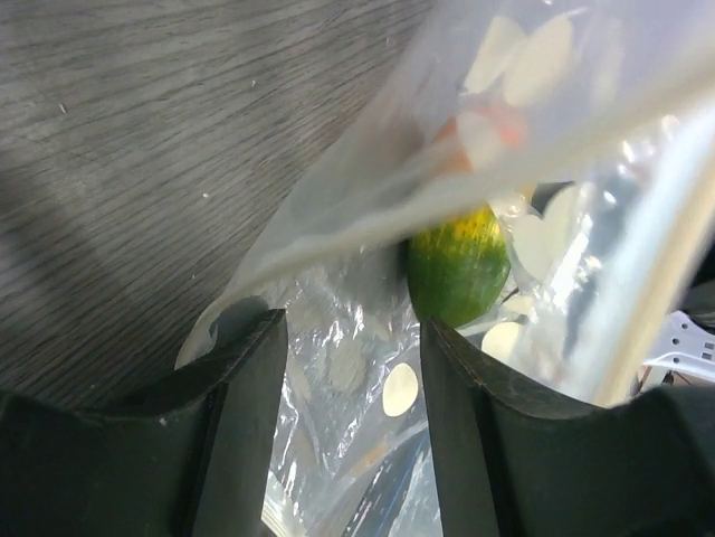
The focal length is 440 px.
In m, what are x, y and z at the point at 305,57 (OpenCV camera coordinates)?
(-0.016, -0.064, 0.131)

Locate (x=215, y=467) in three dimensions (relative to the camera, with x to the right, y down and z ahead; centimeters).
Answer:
(-2.4, 3.4, 7.4)

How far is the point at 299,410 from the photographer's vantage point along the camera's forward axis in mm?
185

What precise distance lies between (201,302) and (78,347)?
0.108ft

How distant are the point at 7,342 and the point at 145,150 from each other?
4.5 centimetres

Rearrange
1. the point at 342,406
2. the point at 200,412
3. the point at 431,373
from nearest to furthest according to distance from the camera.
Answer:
the point at 200,412 → the point at 431,373 → the point at 342,406

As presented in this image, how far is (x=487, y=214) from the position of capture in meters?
0.215

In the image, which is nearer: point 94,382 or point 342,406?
point 94,382

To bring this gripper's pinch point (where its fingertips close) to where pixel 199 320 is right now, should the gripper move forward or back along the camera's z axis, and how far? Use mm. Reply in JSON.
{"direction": "back", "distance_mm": 30}

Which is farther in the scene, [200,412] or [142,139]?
[142,139]

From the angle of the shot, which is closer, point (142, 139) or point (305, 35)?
point (142, 139)

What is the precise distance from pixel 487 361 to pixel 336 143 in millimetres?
96

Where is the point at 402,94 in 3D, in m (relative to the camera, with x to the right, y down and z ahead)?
(0.020, -0.077, 0.192)

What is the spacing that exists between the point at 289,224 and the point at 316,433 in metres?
0.110

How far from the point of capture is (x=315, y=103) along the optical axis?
0.141 m

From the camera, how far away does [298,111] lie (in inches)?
5.30

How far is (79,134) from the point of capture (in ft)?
0.263

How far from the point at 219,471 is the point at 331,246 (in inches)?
4.08

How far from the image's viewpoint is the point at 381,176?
0.192 meters

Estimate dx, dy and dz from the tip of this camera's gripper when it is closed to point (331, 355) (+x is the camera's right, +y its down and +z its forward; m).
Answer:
(-0.010, 0.021, 0.048)

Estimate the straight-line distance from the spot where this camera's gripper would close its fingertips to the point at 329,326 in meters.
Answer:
0.040

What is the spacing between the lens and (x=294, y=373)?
0.173 m

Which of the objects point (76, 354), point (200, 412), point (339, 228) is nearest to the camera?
point (200, 412)

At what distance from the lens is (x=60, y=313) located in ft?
0.280

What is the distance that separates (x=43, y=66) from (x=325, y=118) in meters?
0.088

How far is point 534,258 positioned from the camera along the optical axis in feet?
0.767

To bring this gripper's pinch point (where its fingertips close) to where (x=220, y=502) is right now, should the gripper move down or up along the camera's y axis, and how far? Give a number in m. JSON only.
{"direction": "down", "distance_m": 0.025}
